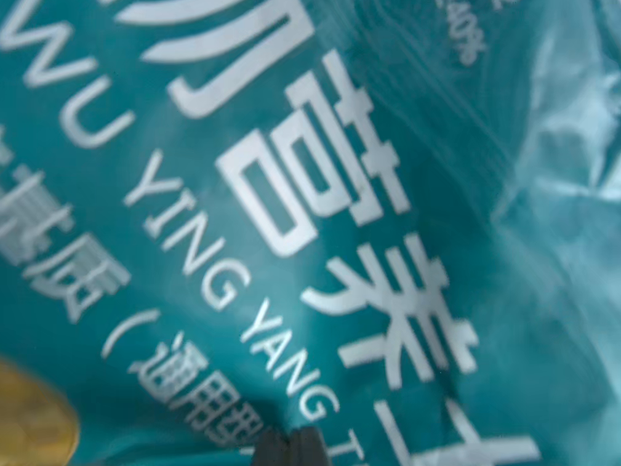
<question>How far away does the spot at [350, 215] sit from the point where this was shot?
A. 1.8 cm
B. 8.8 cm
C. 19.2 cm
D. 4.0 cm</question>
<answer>B.</answer>
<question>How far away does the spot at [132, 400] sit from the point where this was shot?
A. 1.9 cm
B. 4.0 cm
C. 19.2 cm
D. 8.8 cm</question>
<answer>D.</answer>
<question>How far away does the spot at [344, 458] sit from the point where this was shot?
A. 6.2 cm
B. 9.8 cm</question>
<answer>B.</answer>
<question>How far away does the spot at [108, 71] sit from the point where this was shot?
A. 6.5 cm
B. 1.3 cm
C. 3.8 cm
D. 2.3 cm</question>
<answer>A.</answer>
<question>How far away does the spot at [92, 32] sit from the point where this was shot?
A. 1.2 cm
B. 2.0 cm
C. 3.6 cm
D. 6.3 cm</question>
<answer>D.</answer>
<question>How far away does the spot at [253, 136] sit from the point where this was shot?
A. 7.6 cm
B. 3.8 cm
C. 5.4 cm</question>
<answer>A.</answer>
